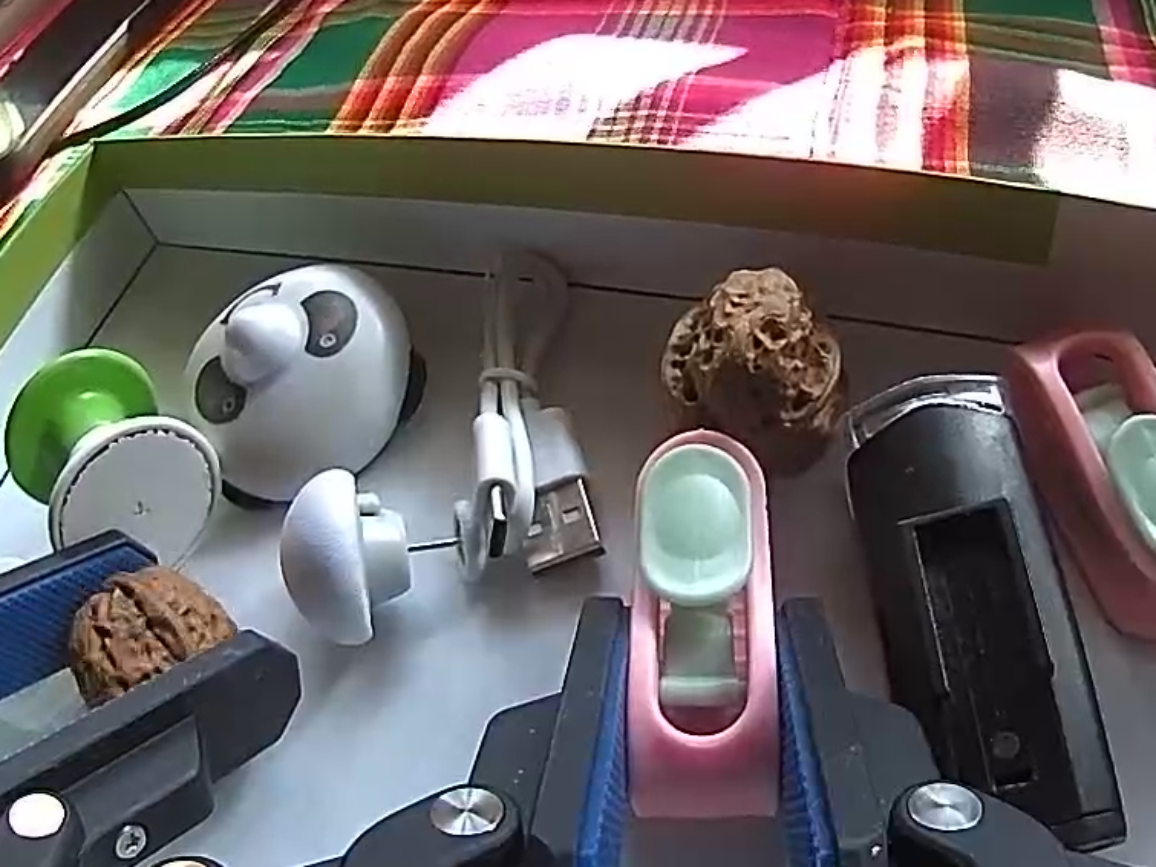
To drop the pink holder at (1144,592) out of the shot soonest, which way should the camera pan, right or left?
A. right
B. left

B

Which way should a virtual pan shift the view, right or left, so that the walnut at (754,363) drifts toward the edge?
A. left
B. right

A

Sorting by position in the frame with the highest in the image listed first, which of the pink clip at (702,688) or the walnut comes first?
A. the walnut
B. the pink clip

A

